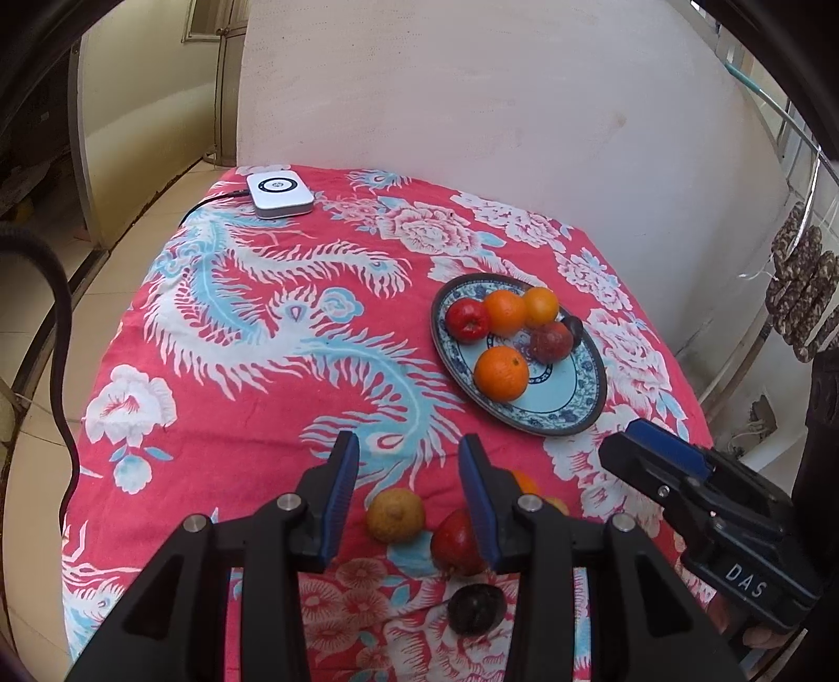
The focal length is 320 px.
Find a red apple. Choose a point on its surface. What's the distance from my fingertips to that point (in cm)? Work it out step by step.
Where the fingertips would meet: pixel (404, 442), depth ≈ 13.1 cm
Red apple: pixel (467, 318), depth ≈ 20.0 cm
Ahead = object depth − fingertip depth = 20.0 − 13.1 = 6.9 cm
Right of the fingertips ≈ 4.0 cm
Down from the fingertips ≈ -6.0 cm
Total distance = √(ahead² + right² + down²) = √(6.9² + 4.0² + (-6.0)²) = 10.0 cm
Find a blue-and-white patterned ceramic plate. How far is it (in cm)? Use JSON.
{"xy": [563, 398], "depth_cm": 21.0}
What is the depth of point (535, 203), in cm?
42.8
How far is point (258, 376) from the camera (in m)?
0.169
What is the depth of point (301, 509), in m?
0.074
